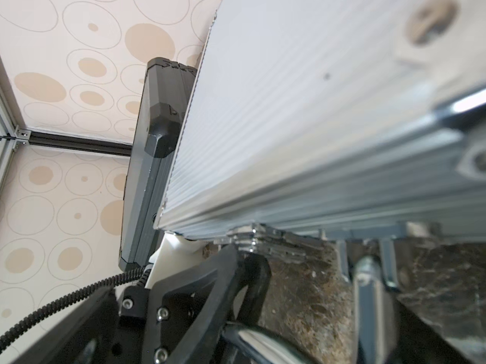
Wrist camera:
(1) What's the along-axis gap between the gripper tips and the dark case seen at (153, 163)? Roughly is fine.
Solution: 23 centimeters
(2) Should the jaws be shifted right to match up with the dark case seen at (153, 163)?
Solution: No
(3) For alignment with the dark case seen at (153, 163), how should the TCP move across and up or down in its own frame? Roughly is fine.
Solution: Left 12 centimeters, down 7 centimeters
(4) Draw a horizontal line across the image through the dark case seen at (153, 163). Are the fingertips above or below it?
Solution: Below
